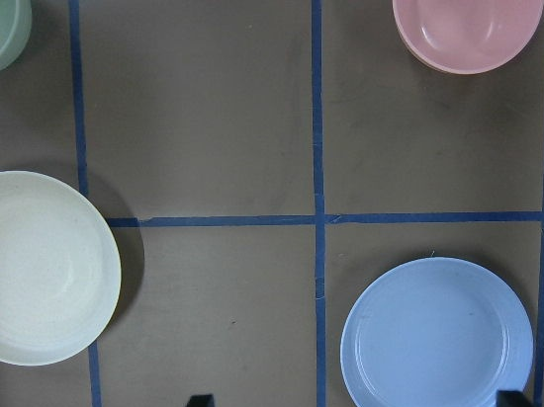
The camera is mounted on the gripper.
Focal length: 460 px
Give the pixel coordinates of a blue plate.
[435, 351]

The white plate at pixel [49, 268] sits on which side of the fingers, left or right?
Left.

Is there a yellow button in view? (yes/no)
No.

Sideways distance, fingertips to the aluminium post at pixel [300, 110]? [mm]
There isn't an aluminium post in this view.

